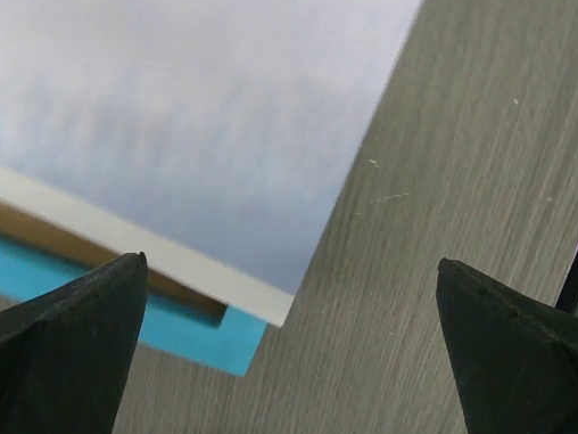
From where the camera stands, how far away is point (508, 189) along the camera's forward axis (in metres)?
0.242

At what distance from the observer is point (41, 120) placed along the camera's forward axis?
0.225m

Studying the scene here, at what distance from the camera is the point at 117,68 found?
219 millimetres

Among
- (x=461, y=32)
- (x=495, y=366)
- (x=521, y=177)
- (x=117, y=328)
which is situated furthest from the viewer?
(x=521, y=177)

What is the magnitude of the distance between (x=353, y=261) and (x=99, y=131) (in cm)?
13.8

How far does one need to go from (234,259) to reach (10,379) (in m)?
0.162

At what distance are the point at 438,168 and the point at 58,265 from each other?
18.6cm

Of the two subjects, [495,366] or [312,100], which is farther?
[312,100]

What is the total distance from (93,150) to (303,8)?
0.116 meters

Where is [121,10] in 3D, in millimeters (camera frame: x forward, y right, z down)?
(213, -73, -90)

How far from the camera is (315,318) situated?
0.262m

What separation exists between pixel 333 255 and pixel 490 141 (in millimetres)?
95

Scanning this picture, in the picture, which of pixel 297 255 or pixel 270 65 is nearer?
pixel 270 65

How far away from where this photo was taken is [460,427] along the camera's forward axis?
0.286 meters

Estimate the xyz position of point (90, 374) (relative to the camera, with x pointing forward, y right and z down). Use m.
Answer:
(0.111, -0.044, 0.035)

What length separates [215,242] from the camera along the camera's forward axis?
0.794 feet

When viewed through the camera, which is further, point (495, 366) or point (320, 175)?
point (320, 175)

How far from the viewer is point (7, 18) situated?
212 millimetres

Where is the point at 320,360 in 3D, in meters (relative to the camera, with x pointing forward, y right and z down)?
(0.271, 0.017, 0.078)

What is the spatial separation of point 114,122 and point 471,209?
0.582 feet

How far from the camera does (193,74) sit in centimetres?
22.1

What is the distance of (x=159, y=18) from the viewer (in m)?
0.214

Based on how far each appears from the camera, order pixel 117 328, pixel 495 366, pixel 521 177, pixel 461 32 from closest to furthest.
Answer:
pixel 495 366 → pixel 117 328 → pixel 461 32 → pixel 521 177
